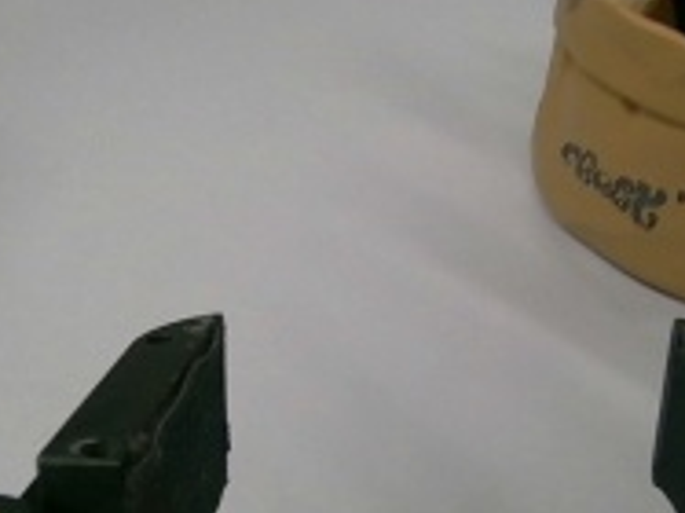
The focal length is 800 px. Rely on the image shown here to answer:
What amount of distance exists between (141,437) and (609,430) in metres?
0.144

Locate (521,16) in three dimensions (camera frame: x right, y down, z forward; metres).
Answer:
(0.069, -0.091, 0.309)

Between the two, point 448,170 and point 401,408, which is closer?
point 401,408

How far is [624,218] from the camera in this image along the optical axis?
0.198 m

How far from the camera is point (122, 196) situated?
0.289 metres

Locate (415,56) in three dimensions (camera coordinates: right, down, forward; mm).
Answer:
(28, -75, 307)

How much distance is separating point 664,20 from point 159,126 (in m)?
0.191

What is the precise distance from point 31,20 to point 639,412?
340 mm

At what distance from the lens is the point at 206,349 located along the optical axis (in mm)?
92

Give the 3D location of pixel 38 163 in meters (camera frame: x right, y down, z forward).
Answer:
(-0.117, -0.036, 0.315)

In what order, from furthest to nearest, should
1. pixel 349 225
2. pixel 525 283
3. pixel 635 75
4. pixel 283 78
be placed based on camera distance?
1. pixel 283 78
2. pixel 349 225
3. pixel 525 283
4. pixel 635 75

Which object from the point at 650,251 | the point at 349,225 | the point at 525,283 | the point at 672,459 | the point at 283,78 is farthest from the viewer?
the point at 283,78

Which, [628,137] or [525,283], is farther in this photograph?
[525,283]

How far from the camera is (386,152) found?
0.894ft

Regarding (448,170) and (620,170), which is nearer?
(620,170)

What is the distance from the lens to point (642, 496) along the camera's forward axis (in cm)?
17.4

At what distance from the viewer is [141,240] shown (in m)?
0.270

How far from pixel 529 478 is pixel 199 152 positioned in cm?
17.3

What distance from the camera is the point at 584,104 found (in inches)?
7.55

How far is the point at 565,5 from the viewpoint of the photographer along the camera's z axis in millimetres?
184

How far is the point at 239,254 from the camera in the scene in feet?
0.837
